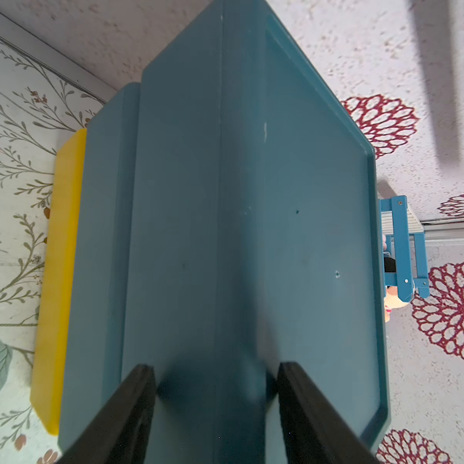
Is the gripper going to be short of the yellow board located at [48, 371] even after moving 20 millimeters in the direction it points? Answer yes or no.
Yes

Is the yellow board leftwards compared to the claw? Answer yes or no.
Yes

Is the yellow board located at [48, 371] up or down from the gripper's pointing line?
Down

